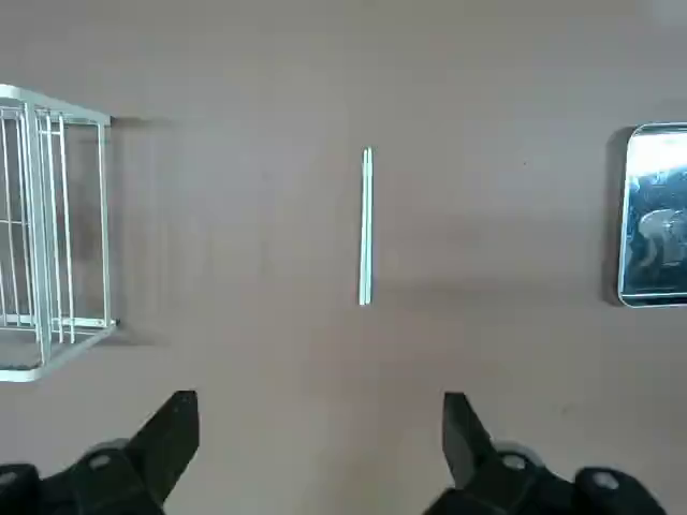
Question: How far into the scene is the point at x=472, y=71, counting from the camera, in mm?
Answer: 577mm, roughly.

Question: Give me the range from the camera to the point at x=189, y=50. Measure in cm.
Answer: Close to 57cm.

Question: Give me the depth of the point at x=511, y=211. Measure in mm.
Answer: Looks like 609mm.

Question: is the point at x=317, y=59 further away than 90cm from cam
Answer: No

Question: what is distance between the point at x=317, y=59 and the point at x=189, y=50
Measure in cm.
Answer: The distance is about 18cm.

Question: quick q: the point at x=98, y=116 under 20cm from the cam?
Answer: No

